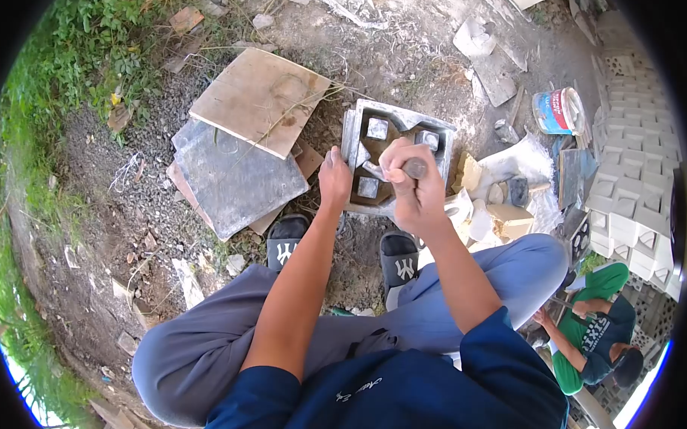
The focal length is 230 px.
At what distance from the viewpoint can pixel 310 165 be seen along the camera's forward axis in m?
0.54

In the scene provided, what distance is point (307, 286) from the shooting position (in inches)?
12.35

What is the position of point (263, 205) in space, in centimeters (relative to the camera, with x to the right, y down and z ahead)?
(-17.8, -2.0, 49.6)

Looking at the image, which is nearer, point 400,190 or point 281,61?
point 400,190

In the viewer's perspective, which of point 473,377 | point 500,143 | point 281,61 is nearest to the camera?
point 473,377

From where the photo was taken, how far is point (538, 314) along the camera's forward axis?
77.0cm

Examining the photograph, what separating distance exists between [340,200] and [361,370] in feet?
0.95

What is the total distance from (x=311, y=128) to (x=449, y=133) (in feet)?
1.08

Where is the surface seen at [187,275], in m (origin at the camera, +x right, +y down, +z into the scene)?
(-0.457, 0.178, 0.557)

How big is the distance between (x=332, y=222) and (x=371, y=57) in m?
0.46

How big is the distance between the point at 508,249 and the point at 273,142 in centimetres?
52.5

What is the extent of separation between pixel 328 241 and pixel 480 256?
1.075 feet

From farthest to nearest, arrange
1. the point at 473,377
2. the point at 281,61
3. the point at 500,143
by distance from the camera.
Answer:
the point at 500,143
the point at 281,61
the point at 473,377

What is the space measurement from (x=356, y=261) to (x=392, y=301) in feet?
0.51

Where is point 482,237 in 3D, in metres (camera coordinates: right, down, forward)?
(0.417, 0.067, 0.604)

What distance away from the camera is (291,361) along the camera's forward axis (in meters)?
0.25

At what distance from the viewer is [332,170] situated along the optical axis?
43.1cm

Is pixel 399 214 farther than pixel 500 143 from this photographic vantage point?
No

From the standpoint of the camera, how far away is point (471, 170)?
598 millimetres

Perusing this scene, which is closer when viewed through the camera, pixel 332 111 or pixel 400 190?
pixel 400 190

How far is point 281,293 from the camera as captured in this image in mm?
291

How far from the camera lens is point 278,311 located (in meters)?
0.27

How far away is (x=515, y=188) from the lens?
0.64 metres
